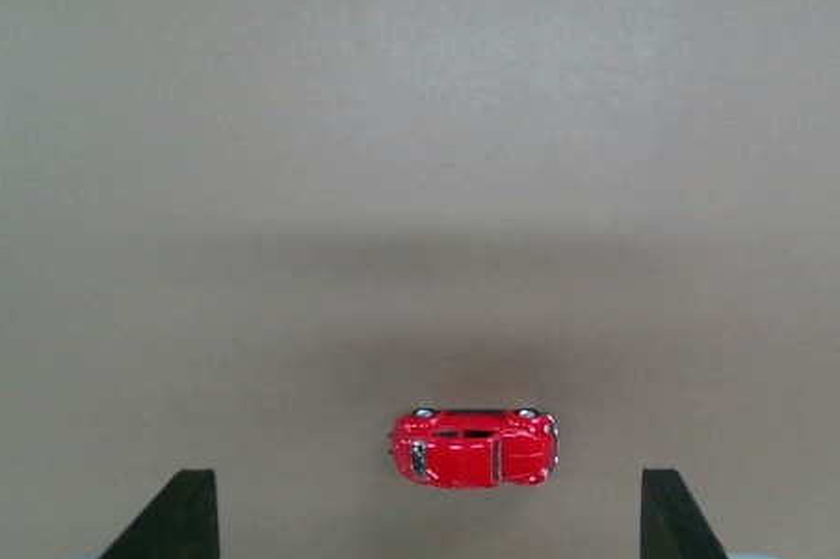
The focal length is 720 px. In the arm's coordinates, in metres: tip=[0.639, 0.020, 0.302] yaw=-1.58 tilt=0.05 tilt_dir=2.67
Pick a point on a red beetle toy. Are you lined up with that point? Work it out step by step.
Red beetle toy: at (459, 446)
Where the gripper would land: (471, 245)
Error right in the image ≈ -0.008 m
Error up in the image ≈ -0.115 m
Image right, in the arm's axes = (cos(yaw), sin(yaw)) = (cos(-1.58), sin(-1.58)) = (-0.009, -1.000)
Image up, in the arm's axes = (-sin(yaw), cos(yaw)) = (1.000, -0.009)
Move = error right × image right + error up × image up = -0.008 × (-0.009, -1.000) + (-0.115) × (1.000, -0.009) = (-0.115, 0.009) m
Goal = tip + move = (0.639, 0.020) + (-0.115, 0.009) = (0.524, 0.029) m
Distance to move = √((-0.115)² + 0.009²) = 0.115 m
Lined up (within 0.02 m)? 0.115 ≥ 0.02, so no
